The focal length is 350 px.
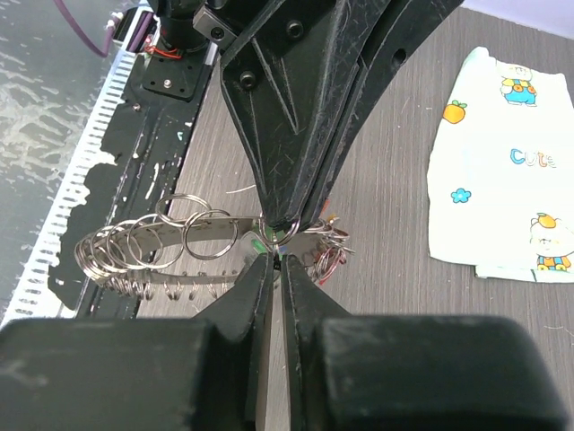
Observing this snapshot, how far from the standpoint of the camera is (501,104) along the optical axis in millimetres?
559

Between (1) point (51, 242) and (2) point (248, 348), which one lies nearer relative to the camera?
(2) point (248, 348)

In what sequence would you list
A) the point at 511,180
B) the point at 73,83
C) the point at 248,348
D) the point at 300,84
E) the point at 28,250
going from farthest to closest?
the point at 511,180 → the point at 73,83 → the point at 28,250 → the point at 300,84 → the point at 248,348

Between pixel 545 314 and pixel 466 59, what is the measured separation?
1.344ft

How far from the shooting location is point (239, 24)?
6.20 inches

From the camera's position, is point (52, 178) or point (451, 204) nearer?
point (52, 178)

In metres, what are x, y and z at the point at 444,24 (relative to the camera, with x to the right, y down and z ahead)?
(0.285, -0.342, 0.612)

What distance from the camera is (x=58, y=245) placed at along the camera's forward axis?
39.8cm

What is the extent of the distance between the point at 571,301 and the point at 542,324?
6.3cm

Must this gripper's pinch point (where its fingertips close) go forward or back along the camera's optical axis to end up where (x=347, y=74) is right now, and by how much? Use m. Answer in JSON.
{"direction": "back", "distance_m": 0.022}

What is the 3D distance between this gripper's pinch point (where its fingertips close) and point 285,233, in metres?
0.02

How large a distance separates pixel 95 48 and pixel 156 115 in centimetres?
13.1

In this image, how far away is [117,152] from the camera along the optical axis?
1.453 feet

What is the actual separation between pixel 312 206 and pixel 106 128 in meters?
0.41

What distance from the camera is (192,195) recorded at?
1.417 ft

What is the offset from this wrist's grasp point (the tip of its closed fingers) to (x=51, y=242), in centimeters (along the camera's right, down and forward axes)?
(-26.1, 0.9, 24.8)

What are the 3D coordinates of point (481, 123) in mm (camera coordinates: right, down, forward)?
(306, -148, 537)

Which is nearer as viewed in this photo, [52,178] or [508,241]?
[52,178]

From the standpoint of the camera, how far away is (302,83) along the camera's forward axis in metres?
0.14

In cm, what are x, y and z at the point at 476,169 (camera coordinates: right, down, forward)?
(28.6, -7.4, 51.3)

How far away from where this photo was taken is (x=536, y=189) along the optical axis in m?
0.52

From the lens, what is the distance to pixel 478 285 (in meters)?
0.47

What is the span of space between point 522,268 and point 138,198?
0.52 meters

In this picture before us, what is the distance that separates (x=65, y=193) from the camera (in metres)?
0.42

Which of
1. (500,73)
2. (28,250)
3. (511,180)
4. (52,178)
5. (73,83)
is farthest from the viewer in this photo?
(500,73)

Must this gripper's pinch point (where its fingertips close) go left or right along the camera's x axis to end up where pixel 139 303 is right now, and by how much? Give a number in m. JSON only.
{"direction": "left", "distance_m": 0.159}

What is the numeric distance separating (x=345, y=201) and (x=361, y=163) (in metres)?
0.07
